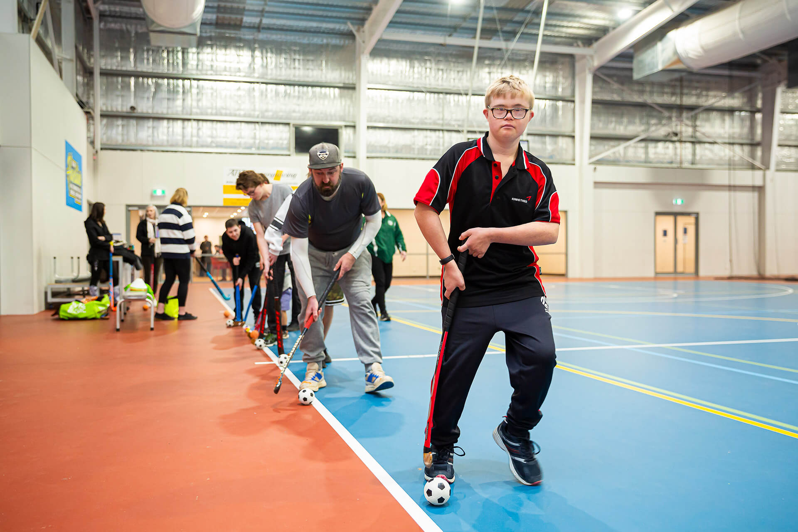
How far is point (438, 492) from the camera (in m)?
2.330
